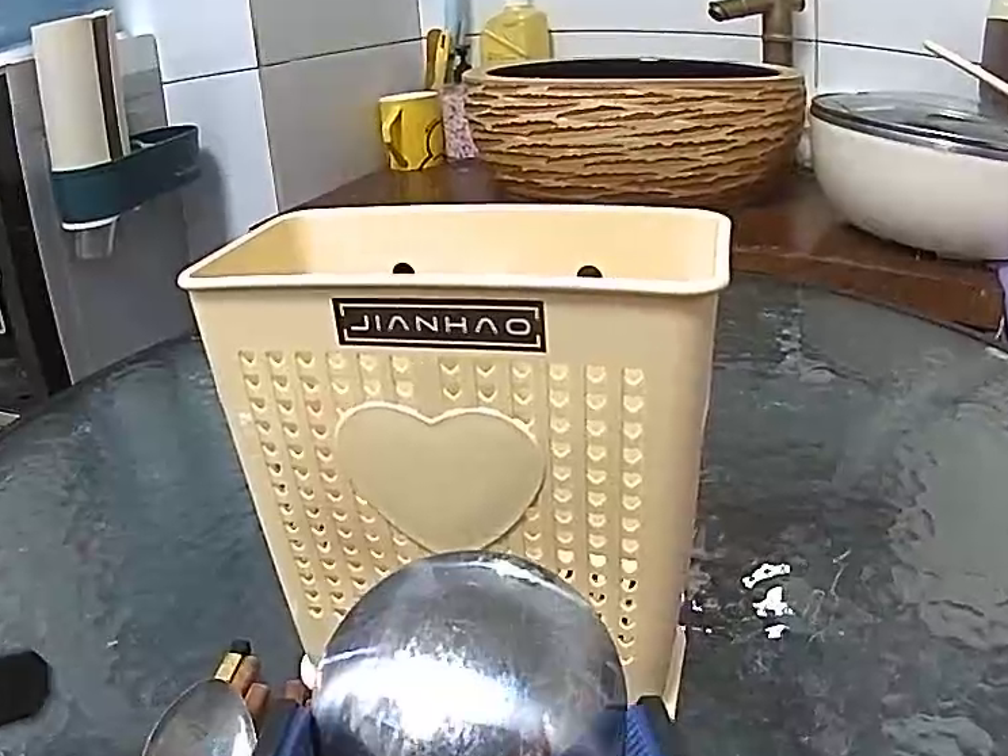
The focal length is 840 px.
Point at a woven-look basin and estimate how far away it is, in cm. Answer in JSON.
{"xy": [611, 125], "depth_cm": 71.2}
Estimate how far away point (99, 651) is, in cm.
32.3
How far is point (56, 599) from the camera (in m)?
0.355
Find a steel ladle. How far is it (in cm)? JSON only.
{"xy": [468, 701], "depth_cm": 11.2}
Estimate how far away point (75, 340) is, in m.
0.896
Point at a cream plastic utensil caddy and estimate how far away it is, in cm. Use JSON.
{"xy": [453, 375], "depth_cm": 20.5}
